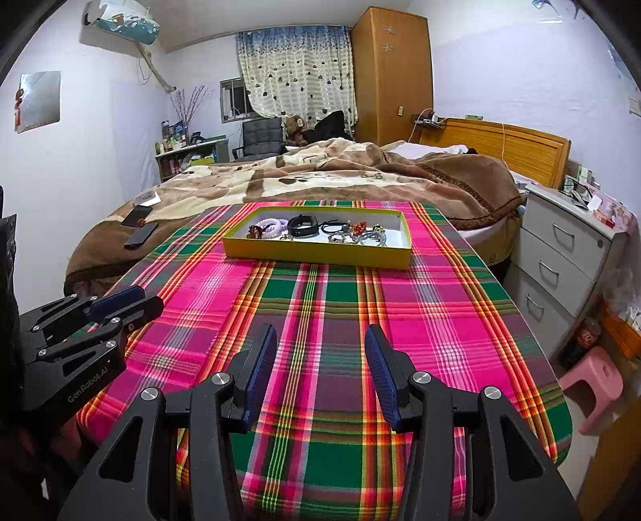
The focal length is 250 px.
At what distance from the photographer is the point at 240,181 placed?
1020 millimetres

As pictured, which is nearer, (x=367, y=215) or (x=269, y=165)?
(x=367, y=215)

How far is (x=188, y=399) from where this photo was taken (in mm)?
68

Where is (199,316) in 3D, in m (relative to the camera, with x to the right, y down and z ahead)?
(-0.139, 0.055, 0.260)

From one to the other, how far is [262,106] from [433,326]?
2814mm

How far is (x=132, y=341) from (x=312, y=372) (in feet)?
0.70

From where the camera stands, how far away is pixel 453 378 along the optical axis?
0.18 metres

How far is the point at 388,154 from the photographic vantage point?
1486 millimetres

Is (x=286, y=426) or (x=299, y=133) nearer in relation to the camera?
(x=286, y=426)

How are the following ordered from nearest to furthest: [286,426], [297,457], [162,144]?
[297,457], [286,426], [162,144]

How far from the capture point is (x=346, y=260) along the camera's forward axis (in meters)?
0.34

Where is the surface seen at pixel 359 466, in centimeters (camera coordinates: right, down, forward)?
(2.7, 13.3, 12.5)

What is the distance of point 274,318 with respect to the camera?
0.842 ft

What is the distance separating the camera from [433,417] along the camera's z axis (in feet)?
0.19

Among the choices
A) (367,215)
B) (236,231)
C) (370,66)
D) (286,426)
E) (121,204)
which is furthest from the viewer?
(370,66)

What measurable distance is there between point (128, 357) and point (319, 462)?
22.3 centimetres

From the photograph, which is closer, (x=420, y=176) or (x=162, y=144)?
(x=420, y=176)

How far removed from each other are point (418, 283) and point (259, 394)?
0.27 meters

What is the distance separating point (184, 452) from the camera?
0.413ft

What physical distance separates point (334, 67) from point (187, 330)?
298.5cm

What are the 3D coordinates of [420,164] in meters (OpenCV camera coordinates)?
(0.485, -0.498, 1.038)

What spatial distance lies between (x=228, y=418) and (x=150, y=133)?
9.339 ft

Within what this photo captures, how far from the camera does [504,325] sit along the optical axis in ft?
0.72
